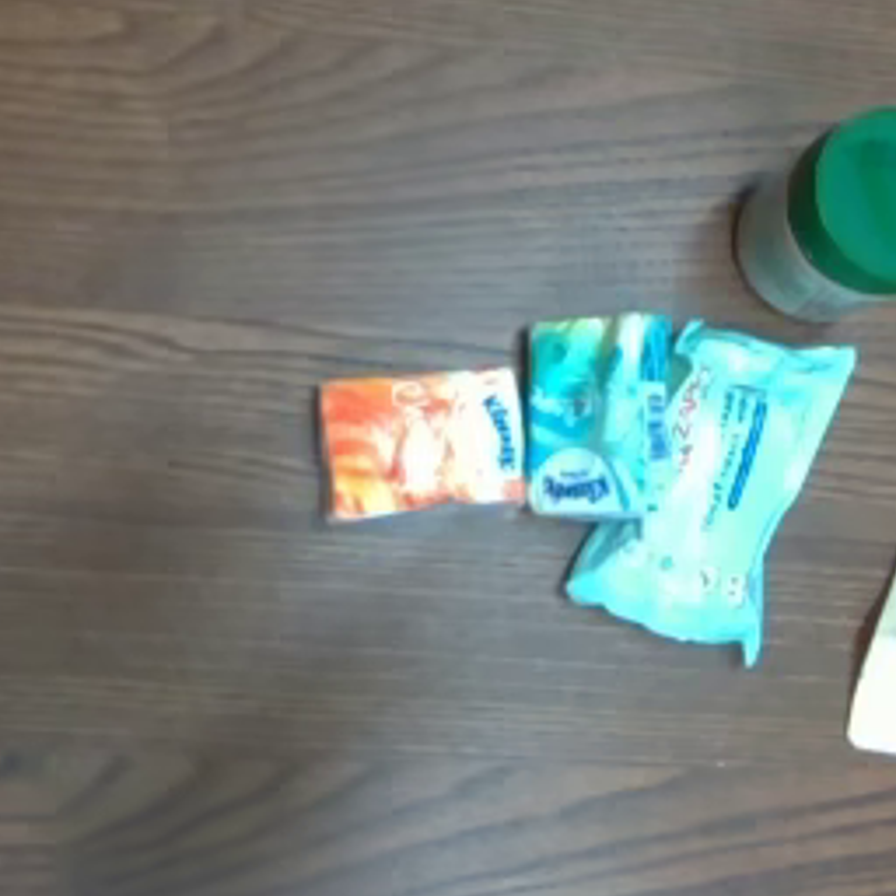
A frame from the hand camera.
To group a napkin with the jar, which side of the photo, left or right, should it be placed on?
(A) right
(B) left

(A) right

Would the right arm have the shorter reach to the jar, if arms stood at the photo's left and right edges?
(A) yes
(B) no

(A) yes

